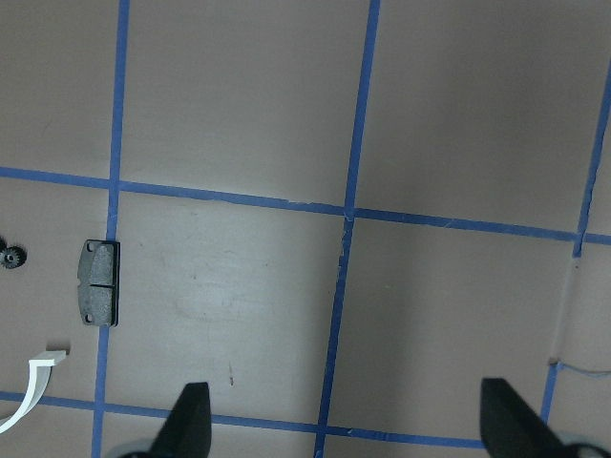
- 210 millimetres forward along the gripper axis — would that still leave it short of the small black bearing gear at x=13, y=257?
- Yep.
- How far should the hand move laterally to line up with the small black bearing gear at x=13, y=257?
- Left: 311 millimetres.
